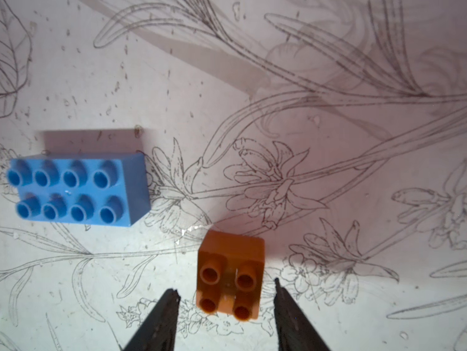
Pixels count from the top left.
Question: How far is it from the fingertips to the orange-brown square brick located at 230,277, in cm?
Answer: 1 cm

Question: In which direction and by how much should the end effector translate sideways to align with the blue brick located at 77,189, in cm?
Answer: 7 cm to the left

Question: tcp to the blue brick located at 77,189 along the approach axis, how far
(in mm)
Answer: 26 mm

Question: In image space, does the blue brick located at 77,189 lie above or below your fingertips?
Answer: above

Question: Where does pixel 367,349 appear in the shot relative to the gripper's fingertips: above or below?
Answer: below

